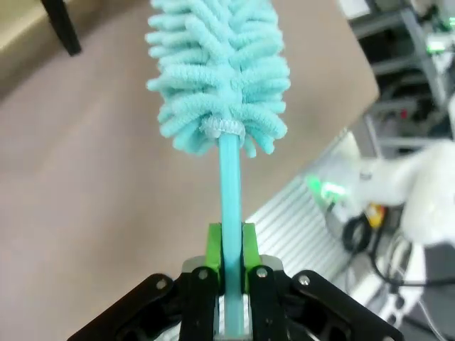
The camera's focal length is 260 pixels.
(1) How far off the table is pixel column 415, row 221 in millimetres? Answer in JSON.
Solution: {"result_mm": 198}
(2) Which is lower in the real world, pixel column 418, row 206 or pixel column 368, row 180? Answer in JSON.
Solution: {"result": "pixel column 368, row 180"}
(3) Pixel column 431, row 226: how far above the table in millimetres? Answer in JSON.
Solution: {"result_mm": 235}
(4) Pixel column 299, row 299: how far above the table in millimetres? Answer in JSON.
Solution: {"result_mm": 370}
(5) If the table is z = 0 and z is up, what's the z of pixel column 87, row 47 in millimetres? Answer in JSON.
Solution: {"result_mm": 0}
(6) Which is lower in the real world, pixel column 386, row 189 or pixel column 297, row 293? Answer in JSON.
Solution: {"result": "pixel column 386, row 189"}
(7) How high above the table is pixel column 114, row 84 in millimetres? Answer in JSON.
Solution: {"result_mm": 0}
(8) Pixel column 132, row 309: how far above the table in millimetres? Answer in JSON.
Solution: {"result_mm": 352}
